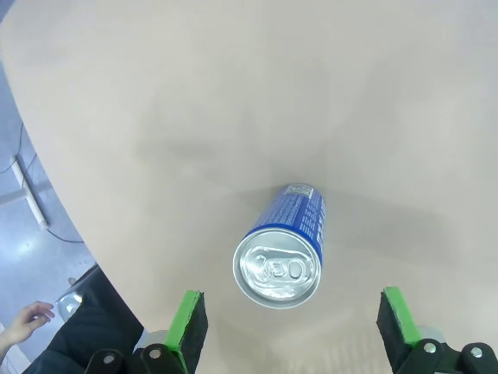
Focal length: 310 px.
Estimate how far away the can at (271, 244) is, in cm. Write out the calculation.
Real size ≈ 4.7 cm
Edge pixels: (240, 243), (322, 248)
Size in pixels = sqrt((322 - 240)^2 + (248 - 243)^2) = 82 px
Distance from the camera = focal length * real size / size in pixels = 310 * 4.7 / 82 = 17.8 cm
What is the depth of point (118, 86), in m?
0.299
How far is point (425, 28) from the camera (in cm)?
23.3
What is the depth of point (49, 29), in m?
0.292
